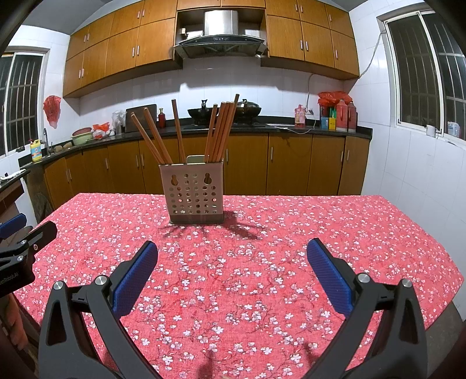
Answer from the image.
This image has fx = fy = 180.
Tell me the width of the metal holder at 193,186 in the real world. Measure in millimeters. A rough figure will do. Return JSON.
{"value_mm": 128}

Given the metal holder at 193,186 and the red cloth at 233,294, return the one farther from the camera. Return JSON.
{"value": "metal holder"}

